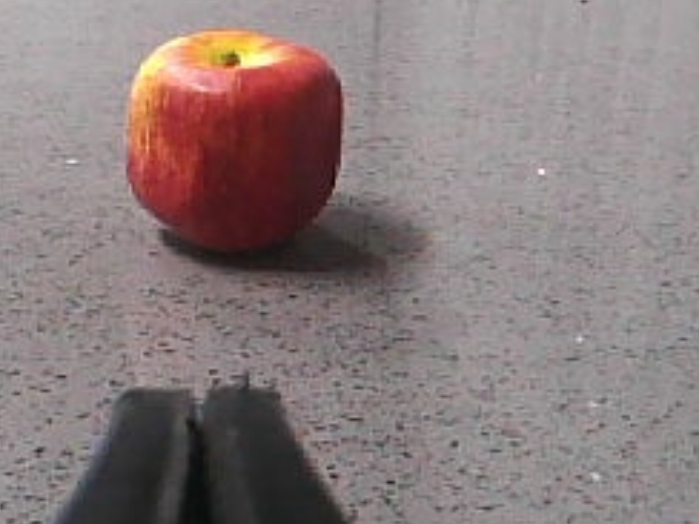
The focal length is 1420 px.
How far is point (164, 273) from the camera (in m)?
0.452
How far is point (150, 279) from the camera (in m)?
0.447
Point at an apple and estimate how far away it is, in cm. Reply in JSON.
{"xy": [233, 110], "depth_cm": 44.2}
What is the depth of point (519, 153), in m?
0.559
